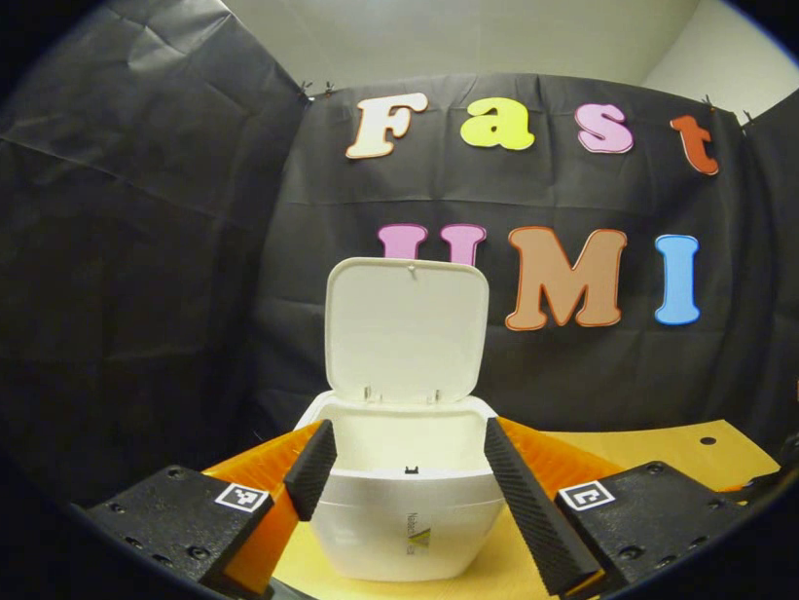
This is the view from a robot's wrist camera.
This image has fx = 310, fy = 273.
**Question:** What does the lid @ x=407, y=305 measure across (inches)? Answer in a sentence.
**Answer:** The real-world width of the lid @ x=407, y=305 is close to 7.3 inches.

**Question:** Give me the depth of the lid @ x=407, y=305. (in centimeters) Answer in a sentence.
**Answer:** Seen from the camera, the lid @ x=407, y=305 lies at a depth of 34.5 centimeters.

